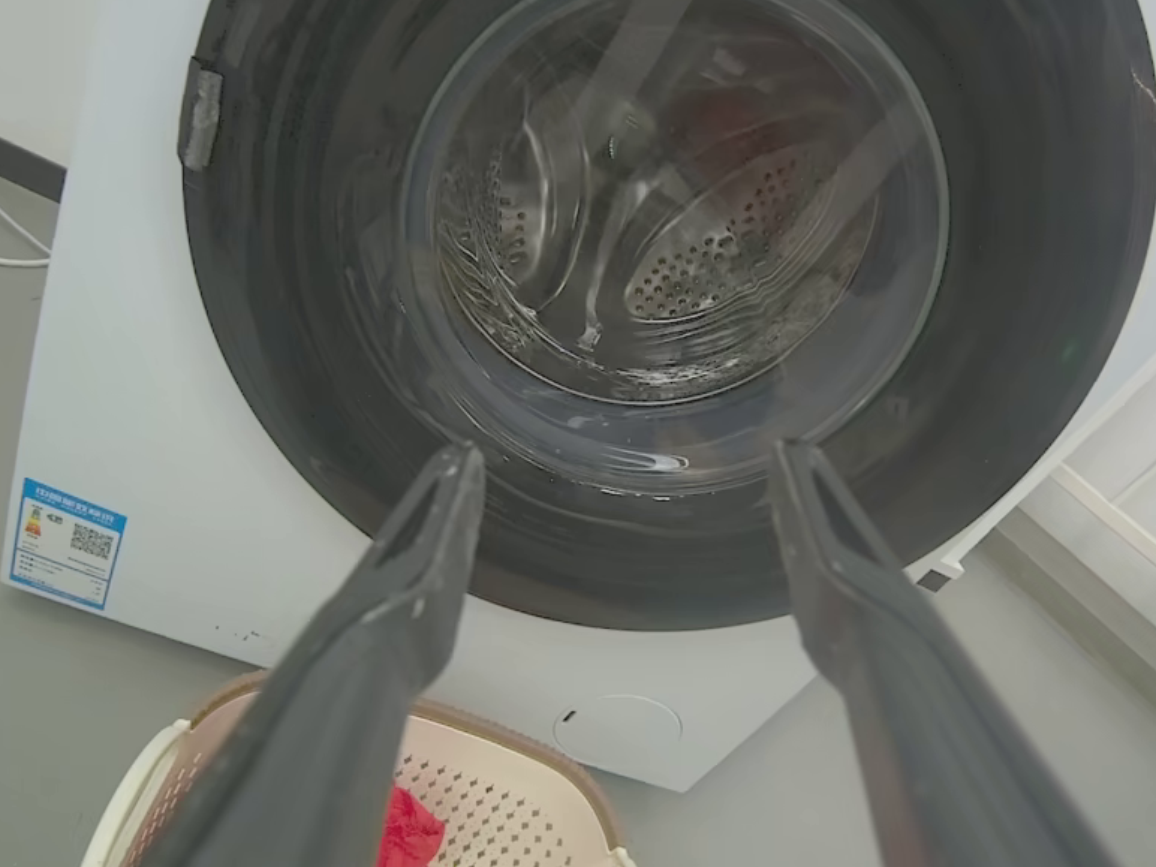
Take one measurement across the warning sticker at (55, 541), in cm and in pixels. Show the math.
Real size ≈ 6.9 cm
Edge pixels: (18, 529), (114, 561)
Size in pixels = √((114 − 18)² + (561 − 529)²) = 101 px
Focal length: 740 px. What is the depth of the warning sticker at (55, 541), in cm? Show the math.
Depth = focal length × real size / size in pixels = 740 × 6.9 / 101 = 50.6 cm
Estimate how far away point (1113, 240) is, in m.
0.37
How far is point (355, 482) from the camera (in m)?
0.46
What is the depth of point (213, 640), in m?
0.58
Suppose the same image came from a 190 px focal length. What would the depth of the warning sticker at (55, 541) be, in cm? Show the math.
Depth = focal length × real size / size in pixels = 190 × 6.9 / 101 = 13.0 cm
